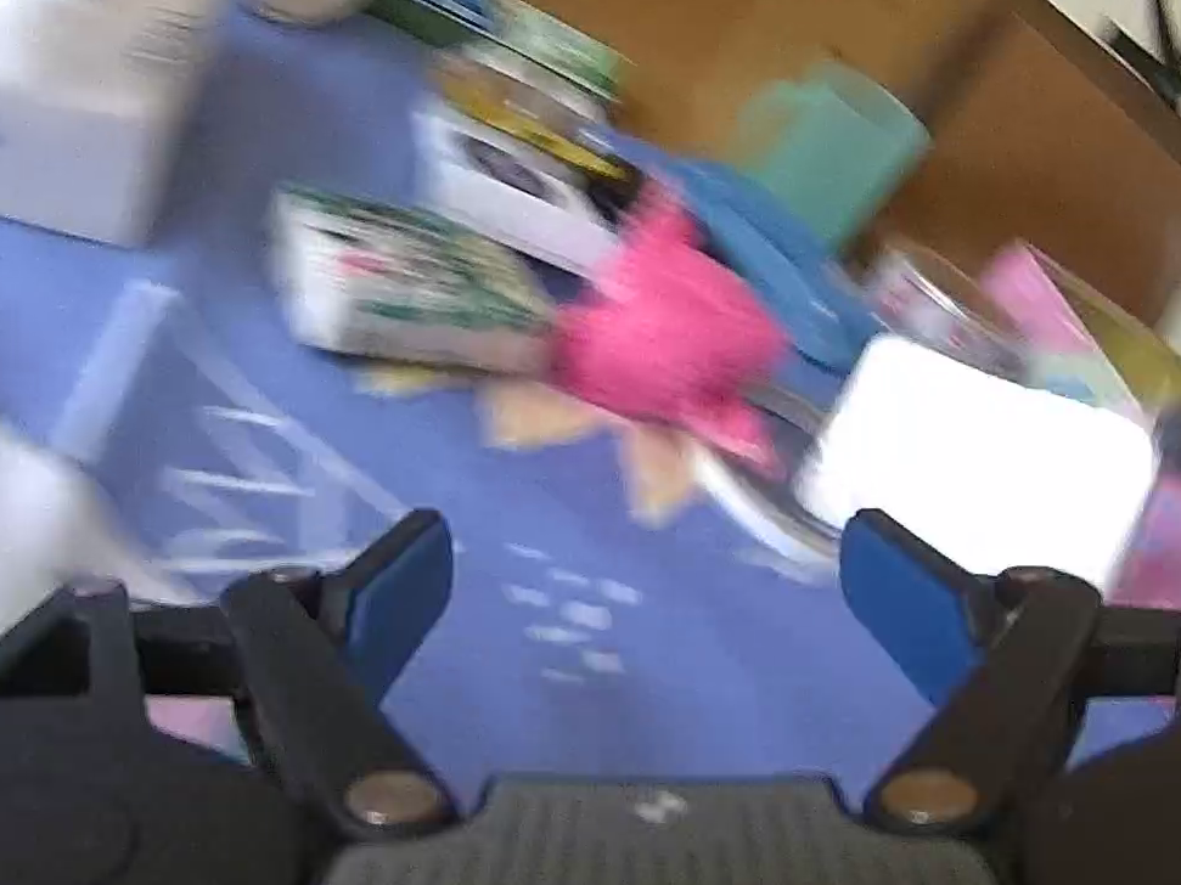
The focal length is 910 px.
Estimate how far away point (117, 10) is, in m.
0.18
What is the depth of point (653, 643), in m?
0.20
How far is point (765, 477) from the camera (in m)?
0.29
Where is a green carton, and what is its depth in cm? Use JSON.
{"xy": [395, 276], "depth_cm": 22.3}
